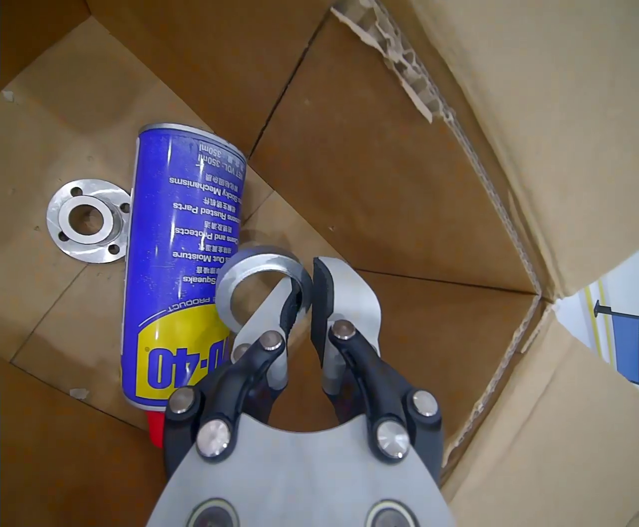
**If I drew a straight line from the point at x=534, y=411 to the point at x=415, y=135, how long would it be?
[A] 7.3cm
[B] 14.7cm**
B

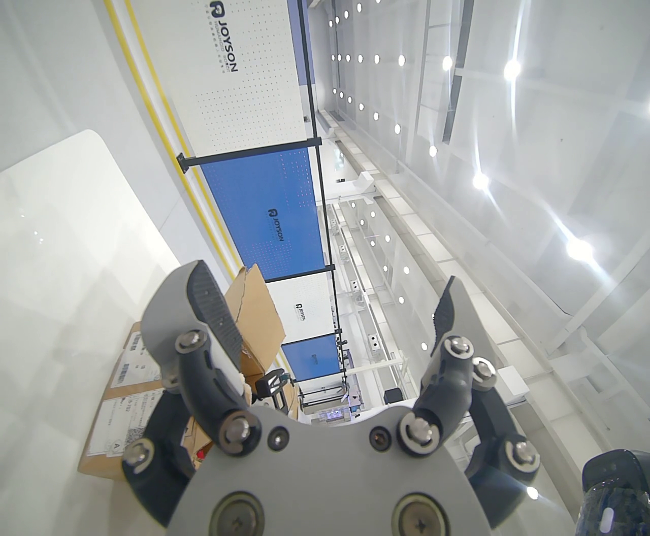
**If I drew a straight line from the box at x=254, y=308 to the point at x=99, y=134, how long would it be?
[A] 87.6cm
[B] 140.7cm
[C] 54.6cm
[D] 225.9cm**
B

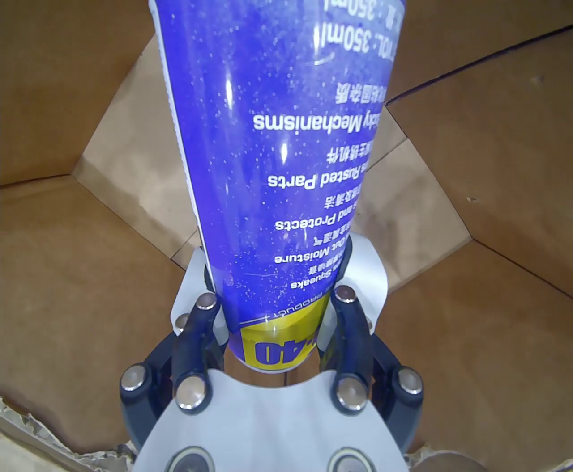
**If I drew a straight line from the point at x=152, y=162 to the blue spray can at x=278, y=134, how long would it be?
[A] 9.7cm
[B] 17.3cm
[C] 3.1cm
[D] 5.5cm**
B

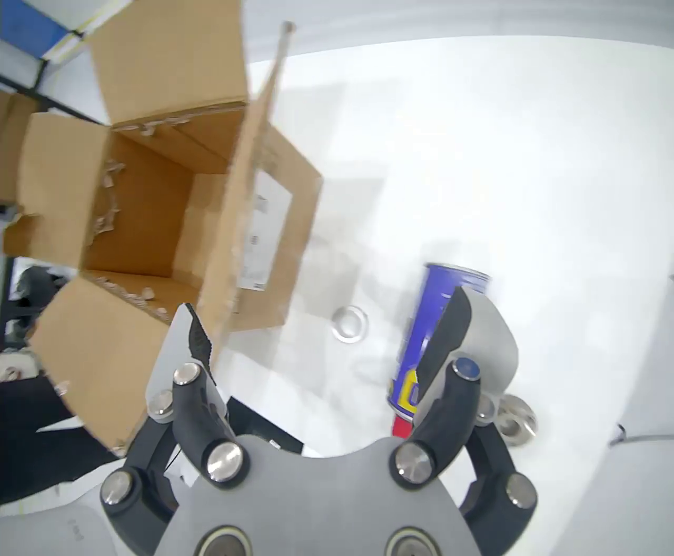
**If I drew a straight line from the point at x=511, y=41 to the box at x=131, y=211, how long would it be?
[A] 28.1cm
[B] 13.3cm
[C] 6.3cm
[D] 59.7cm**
D

